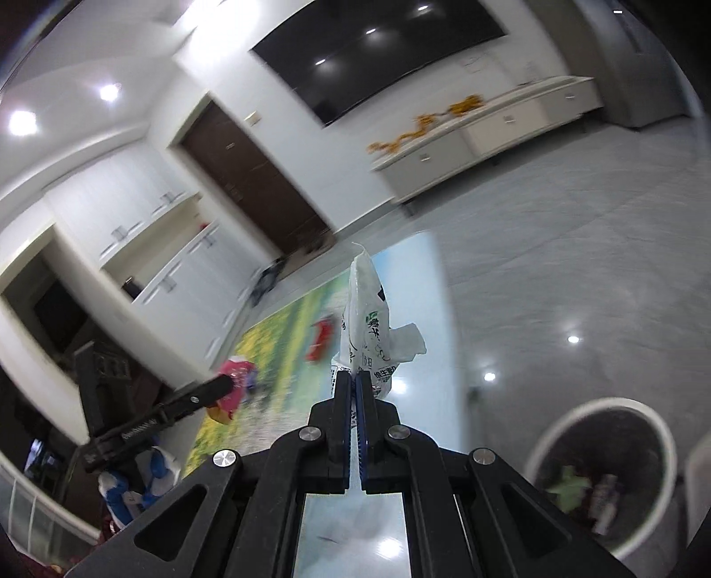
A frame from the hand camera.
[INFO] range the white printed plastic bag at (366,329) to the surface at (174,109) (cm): 324
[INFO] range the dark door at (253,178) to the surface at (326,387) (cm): 285
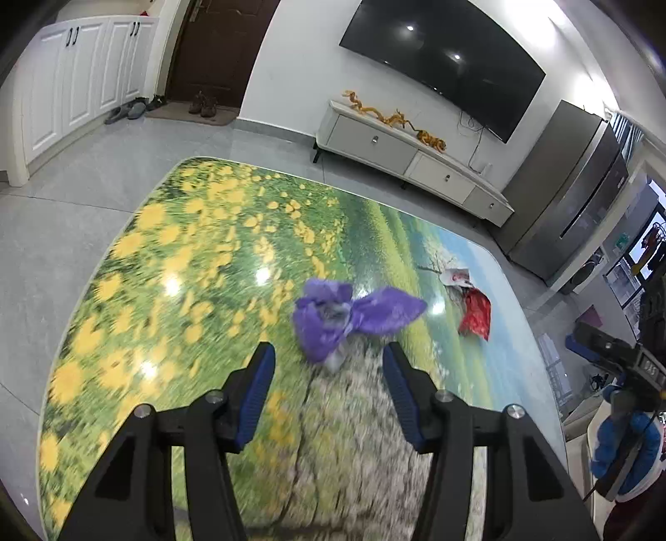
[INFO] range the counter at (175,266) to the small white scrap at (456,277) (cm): 32
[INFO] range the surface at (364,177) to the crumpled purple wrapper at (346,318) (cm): 174
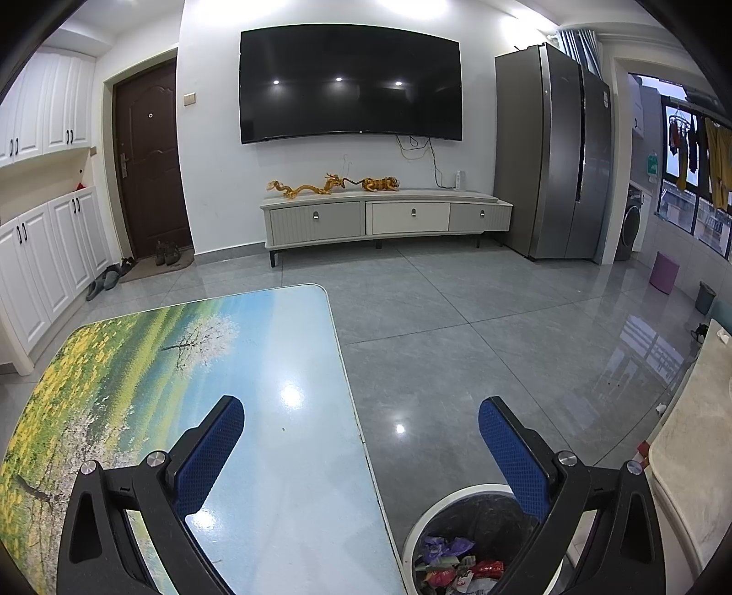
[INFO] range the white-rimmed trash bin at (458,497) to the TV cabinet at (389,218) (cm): 169
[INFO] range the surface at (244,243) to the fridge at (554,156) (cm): 233
